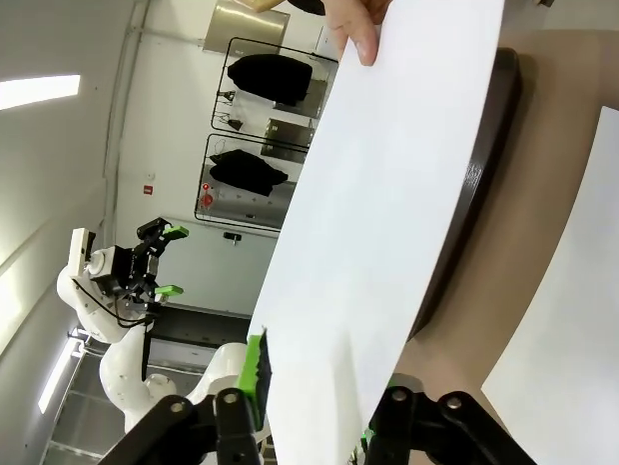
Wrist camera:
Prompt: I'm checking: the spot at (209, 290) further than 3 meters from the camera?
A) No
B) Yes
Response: B)

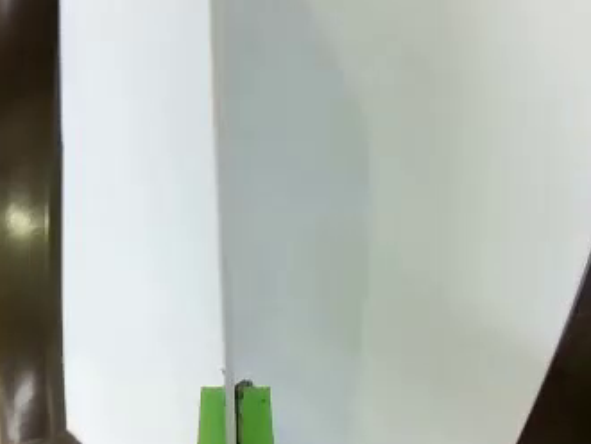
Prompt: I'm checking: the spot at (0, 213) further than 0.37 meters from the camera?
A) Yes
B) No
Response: B)

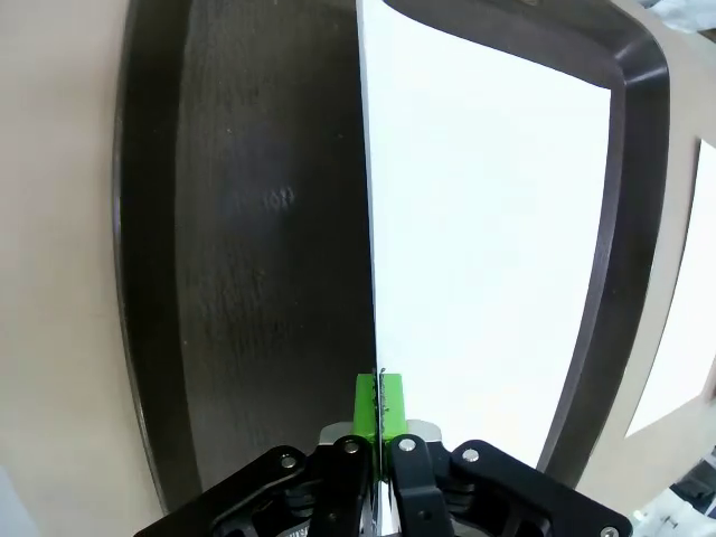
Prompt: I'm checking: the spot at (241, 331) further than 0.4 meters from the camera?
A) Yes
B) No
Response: B)

